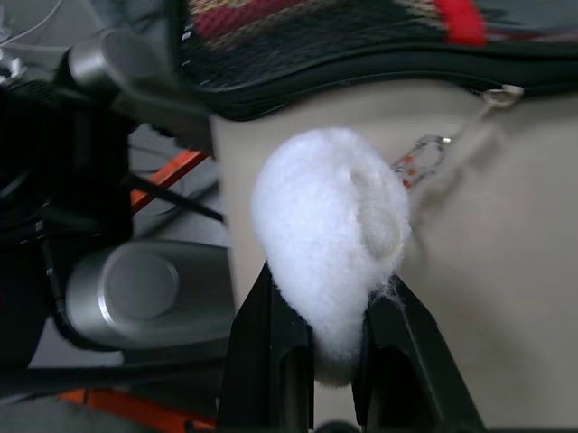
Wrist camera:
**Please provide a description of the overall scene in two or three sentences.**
A soft, fluffy object is positioned at the dark jaws of a gripper, above a plain, pale surface. Part of a zipped item with a patterned fabric section lies along the top, with a small decorated loop attached to its zip. On the left, dark and metallic equipment can be seen alongside some orange bars.

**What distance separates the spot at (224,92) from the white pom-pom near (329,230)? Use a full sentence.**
The distance of the spot at (224,92) from the white pom-pom near (329,230) is about 12.0 cm.

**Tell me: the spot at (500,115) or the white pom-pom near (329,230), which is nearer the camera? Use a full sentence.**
Depth-wise, of the spot at (500,115) and the white pom-pom near (329,230), the nearer is the white pom-pom near (329,230).

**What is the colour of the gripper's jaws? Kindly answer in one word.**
Black

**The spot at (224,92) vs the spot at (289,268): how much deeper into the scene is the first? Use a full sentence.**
From the viewpoint, the spot at (224,92) is farther than the spot at (289,268) by approximately 9.5 cm.

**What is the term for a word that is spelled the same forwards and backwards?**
Such a word is called a palindrome.

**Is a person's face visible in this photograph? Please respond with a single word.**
No

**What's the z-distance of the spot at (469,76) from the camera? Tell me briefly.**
The spot at (469,76) is at a depth of 13.9 cm.

